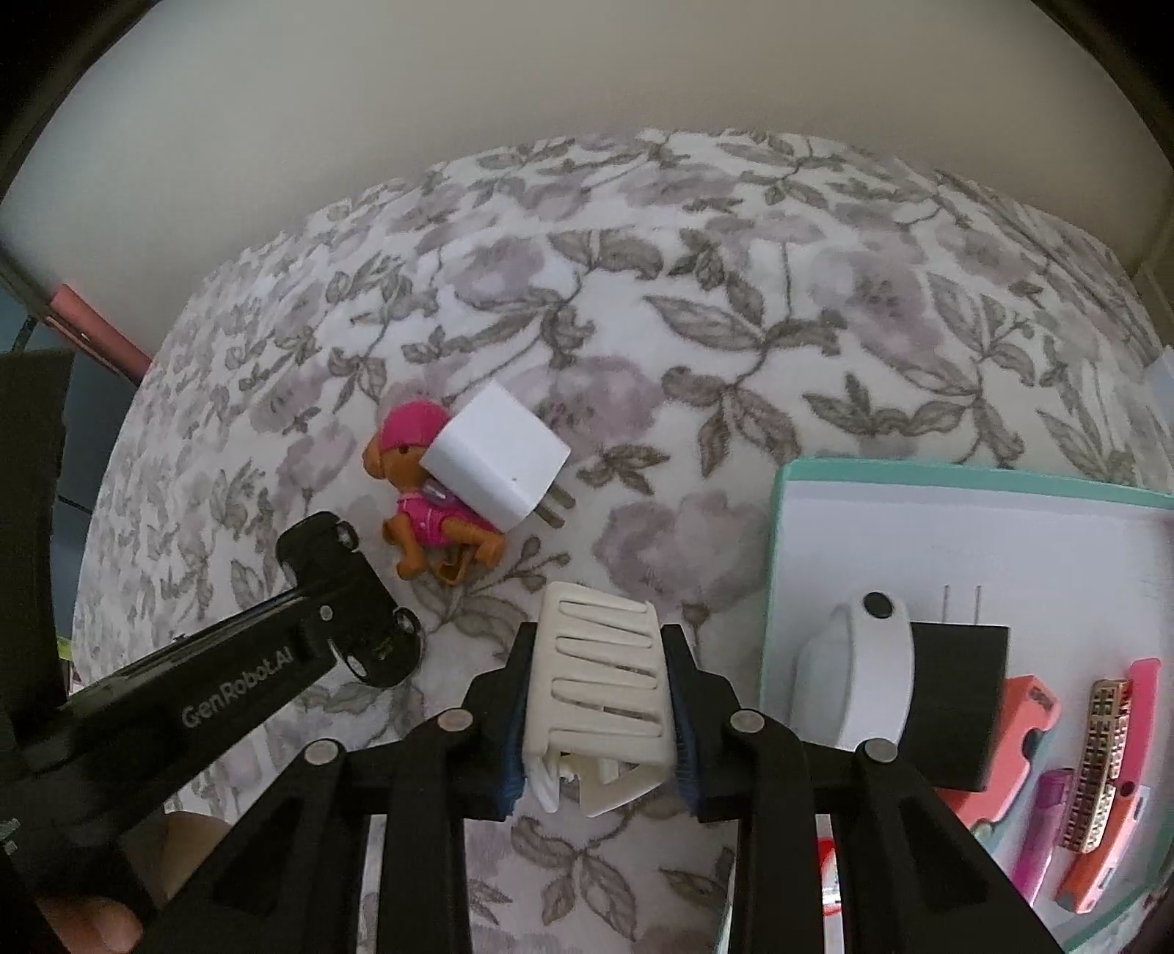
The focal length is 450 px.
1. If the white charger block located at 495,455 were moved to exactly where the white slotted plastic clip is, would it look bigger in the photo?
yes
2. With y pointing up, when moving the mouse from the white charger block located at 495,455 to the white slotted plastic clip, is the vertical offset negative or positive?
negative
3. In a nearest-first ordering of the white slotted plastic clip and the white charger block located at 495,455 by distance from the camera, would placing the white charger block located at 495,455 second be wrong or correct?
correct
